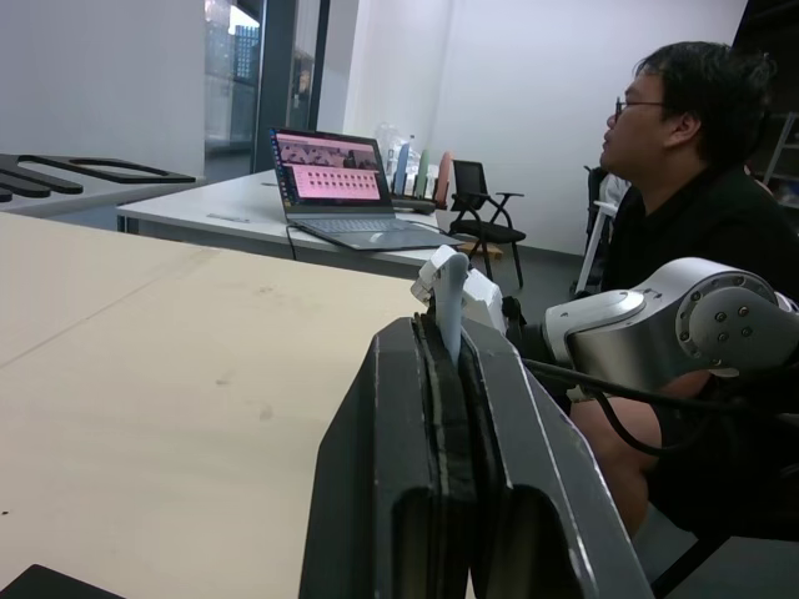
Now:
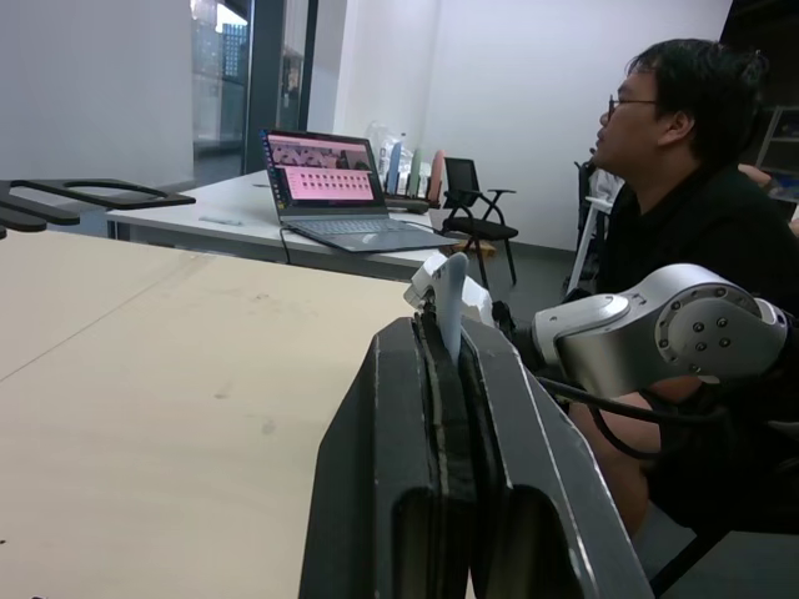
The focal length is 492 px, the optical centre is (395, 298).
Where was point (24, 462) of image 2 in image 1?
[30, 439]
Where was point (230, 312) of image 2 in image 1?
[234, 304]
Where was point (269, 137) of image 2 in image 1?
[277, 136]
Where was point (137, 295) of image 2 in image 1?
[144, 286]
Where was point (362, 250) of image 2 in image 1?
[368, 248]
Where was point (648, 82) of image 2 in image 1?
[655, 84]
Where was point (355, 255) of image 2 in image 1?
[360, 253]
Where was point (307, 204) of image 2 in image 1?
[314, 202]
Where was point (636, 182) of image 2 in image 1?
[641, 184]
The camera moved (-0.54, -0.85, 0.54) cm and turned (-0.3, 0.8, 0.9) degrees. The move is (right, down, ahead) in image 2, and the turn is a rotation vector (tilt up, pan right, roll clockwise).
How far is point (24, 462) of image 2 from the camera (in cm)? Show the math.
Same point in image 1: (30, 439)
Lens distortion: small
Corrected for the turn = (30, 439) rotated by (0.3, -0.8, -0.9) degrees = (22, 444)
Disparity in y = 444 - 462 = -18 px
Pixels from centre = 444 - 298 = 146 px
Depth = (focal length * move down - pixels from centre * move ahead) / disparity = (492 * (-0.85) - 146 * 0.54) / (-18) = (-418.2 - 78.84) / (-18) = -497.04 / (-18) = 27.6 cm
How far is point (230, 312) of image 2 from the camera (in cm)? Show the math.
Same point in image 1: (234, 304)
Lens distortion: small
Corrected for the turn = (234, 304) rotated by (0.3, -0.8, -0.9) degrees = (226, 304)
Disparity in y = 304 - 312 = -8 px, too small to triangulate
Depth: about 51.6 cm
